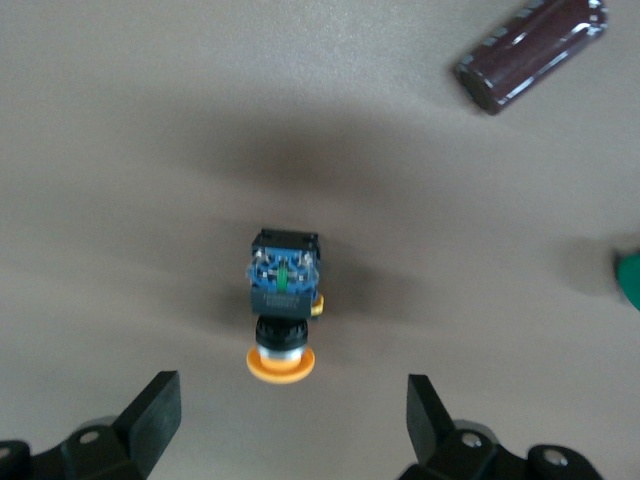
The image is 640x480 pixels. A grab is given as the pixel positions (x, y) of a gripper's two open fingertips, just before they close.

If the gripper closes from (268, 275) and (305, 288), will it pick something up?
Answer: No

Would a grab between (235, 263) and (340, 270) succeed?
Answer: Yes

